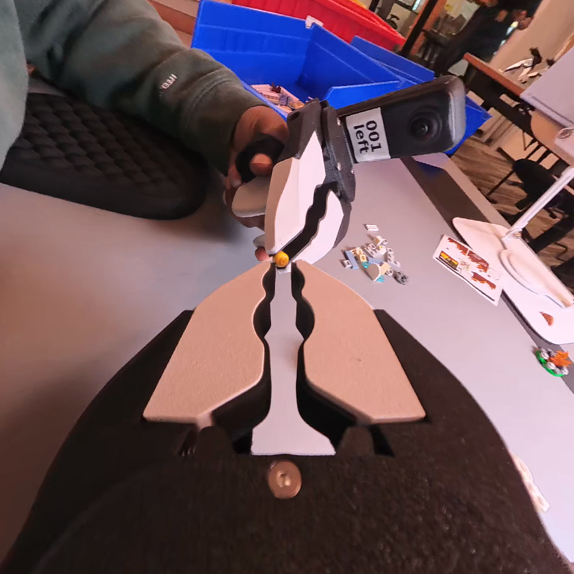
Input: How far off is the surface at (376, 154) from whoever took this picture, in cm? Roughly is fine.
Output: Looks like 23 cm.
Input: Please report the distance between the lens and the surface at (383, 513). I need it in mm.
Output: The depth is 46 mm.
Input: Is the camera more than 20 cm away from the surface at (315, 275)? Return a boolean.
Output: False
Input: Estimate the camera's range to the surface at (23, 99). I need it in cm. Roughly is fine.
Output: That's 20 cm.
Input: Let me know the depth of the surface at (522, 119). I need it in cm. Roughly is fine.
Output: About 154 cm from the camera.
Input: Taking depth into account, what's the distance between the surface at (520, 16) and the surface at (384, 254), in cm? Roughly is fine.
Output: Around 378 cm.
